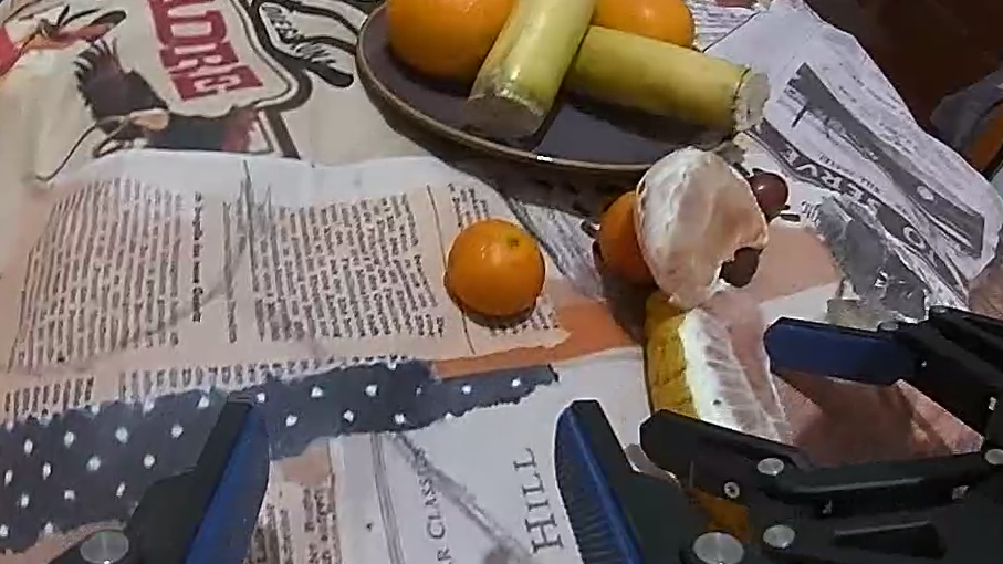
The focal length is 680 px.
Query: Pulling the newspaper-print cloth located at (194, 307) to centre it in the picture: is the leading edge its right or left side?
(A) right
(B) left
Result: (A) right
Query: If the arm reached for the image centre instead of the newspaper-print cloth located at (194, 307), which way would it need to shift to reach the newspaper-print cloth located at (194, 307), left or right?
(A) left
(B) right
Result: (A) left
